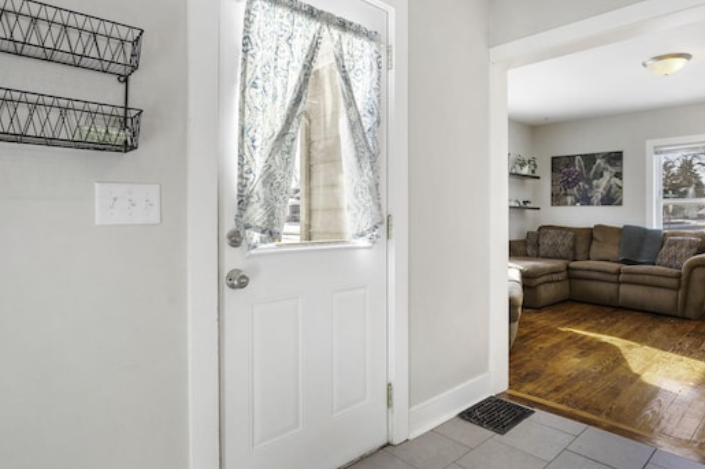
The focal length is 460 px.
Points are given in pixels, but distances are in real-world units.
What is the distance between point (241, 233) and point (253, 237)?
0.06 meters

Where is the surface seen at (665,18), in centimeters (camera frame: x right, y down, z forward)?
(146, -100, 197)

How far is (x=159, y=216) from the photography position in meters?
1.46

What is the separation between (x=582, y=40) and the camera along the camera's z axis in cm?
225

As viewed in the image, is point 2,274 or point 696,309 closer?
point 2,274

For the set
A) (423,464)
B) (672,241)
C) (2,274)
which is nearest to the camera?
(2,274)

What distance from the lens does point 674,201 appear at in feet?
18.1

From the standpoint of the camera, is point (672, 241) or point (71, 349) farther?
point (672, 241)

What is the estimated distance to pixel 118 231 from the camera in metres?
1.39

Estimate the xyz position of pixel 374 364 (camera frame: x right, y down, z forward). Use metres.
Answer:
(0.11, 0.60, 2.12)

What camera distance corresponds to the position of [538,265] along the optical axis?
5.23 m

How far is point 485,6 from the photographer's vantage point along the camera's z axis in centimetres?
261

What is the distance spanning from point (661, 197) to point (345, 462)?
5.58 metres

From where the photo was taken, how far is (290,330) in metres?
1.82

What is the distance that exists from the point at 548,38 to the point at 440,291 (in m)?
1.50

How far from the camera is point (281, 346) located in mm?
1796

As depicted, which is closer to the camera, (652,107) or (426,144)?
(426,144)

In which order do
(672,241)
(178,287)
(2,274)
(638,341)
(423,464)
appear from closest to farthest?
(2,274)
(178,287)
(423,464)
(638,341)
(672,241)

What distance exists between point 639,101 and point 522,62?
358 cm

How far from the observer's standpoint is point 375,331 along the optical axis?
2.13 meters

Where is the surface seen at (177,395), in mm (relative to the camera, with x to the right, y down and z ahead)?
(-553, 512, 1523)

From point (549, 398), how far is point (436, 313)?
971 mm

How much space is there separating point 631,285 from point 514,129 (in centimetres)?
267
